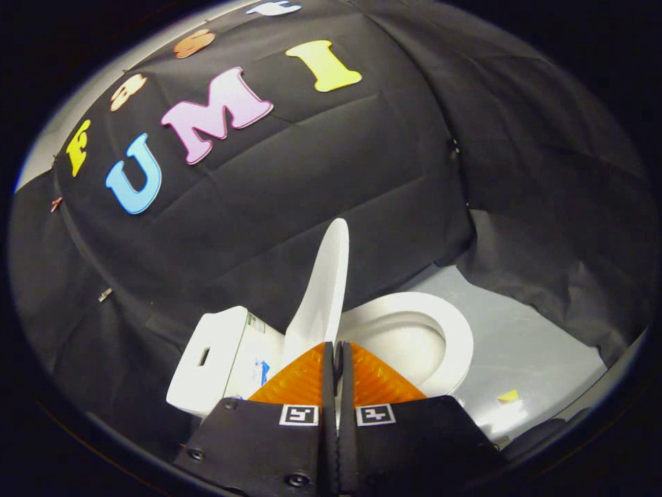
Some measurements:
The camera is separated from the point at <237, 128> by fifty-eight centimetres.
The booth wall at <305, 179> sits seventy-one centimetres from the camera.
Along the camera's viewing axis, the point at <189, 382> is thirty-seven centimetres out.
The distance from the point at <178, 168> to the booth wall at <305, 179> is forty-eight centimetres.
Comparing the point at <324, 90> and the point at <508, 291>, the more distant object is the point at <508, 291>.
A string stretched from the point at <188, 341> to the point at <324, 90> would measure one hundred sixty-one centimetres.
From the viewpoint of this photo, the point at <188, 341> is one hundred six centimetres away.
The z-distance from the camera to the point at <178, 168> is sixty centimetres.
